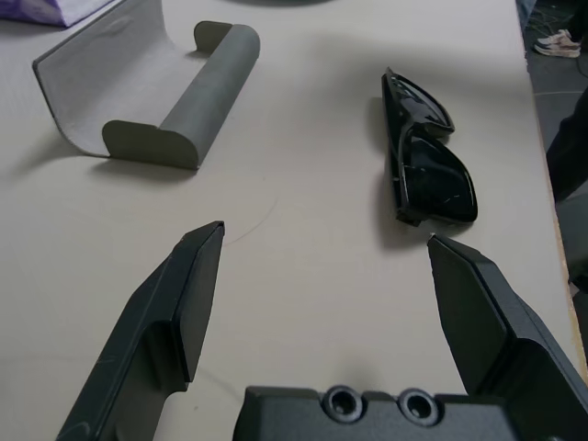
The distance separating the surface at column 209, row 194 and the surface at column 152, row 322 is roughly 13.3 cm.
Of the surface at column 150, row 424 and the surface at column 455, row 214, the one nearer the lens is the surface at column 150, row 424.
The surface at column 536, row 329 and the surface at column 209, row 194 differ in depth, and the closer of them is the surface at column 536, row 329.
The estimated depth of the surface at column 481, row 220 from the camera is 20.5 cm.
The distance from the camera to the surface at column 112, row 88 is 24.4 cm.
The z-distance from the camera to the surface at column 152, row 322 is 7.7 cm.
